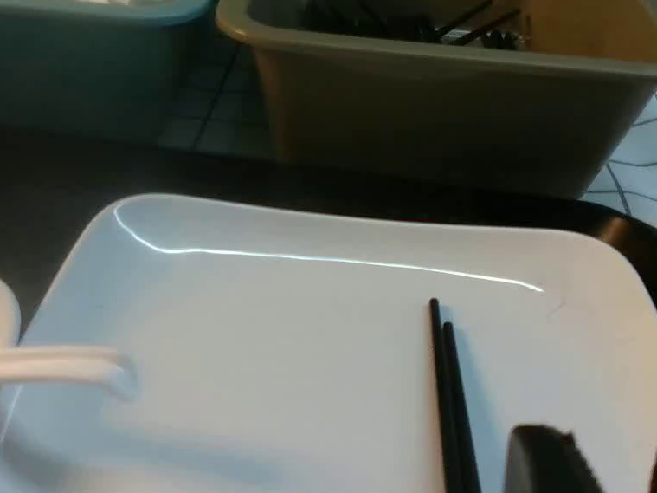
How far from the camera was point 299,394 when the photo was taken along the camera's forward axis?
0.986 feet

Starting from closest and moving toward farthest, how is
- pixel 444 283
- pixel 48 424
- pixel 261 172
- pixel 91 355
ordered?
pixel 91 355 < pixel 48 424 < pixel 444 283 < pixel 261 172

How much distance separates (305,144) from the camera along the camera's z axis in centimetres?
41.5

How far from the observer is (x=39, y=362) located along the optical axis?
0.814ft

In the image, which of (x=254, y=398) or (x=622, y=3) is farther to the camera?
(x=622, y=3)

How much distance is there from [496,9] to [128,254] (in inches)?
15.92

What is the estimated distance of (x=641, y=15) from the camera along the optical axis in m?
0.435

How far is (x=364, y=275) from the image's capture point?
0.361 metres

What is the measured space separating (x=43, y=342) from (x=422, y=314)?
0.157 m

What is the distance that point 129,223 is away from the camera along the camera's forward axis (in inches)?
13.85

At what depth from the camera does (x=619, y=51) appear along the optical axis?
0.452 meters

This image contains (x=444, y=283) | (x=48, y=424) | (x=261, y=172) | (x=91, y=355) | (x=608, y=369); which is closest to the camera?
(x=91, y=355)

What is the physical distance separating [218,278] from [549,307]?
148 mm

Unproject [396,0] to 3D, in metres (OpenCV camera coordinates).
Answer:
(0.054, -0.194, 0.630)

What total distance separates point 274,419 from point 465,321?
10.1 cm

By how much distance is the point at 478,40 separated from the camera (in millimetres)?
621

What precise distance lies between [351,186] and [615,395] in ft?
0.573

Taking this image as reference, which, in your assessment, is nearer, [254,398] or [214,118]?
[254,398]

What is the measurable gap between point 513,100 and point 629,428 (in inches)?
6.46

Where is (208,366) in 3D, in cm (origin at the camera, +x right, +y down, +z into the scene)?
(-4.8, 4.7, 30.9)

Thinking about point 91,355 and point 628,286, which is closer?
point 91,355

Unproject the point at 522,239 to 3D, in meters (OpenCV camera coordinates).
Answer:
(0.090, -0.003, 0.364)

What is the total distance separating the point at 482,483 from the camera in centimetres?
27.2
